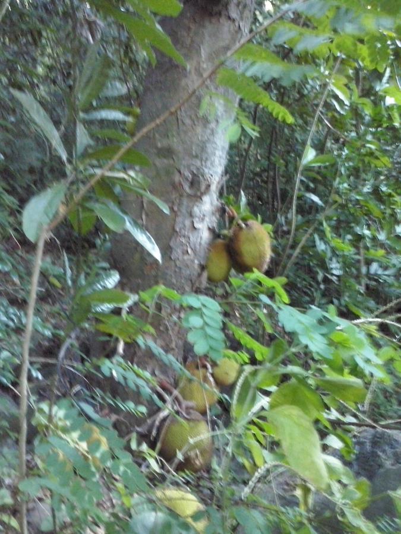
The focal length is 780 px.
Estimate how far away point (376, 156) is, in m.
4.809
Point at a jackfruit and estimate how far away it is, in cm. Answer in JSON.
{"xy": [182, 444], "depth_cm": 323.8}
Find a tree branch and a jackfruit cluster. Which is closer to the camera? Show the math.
Tree branch: at (66, 212), depth ~ 229.7 cm
Jackfruit cluster: at (239, 251), depth ~ 366.5 cm
Compare the depths: 229.7 < 366.5
Answer: tree branch
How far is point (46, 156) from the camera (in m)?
4.524
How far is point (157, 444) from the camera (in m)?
3.207
